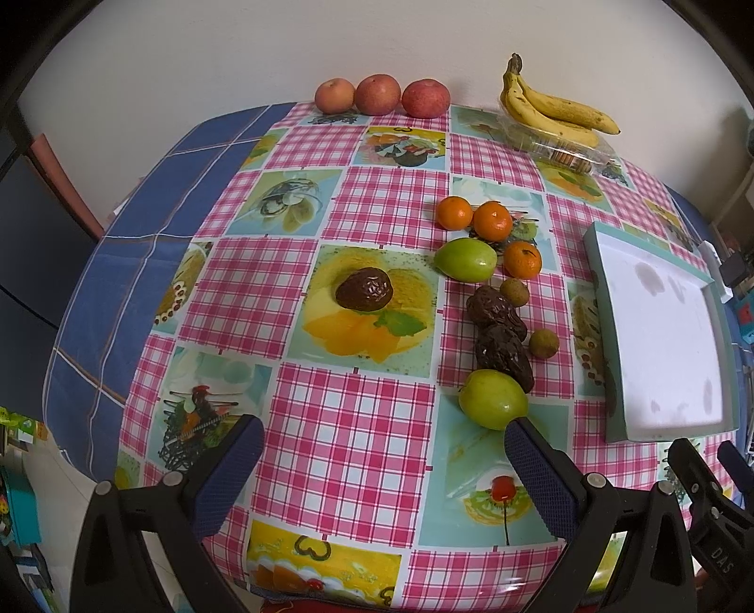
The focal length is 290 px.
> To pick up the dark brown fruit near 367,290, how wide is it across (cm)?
4.4 cm
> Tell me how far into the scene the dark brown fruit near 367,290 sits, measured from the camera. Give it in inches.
8.4 in
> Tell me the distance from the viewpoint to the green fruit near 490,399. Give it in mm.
172 mm
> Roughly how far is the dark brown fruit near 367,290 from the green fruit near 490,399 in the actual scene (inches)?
4.6 in
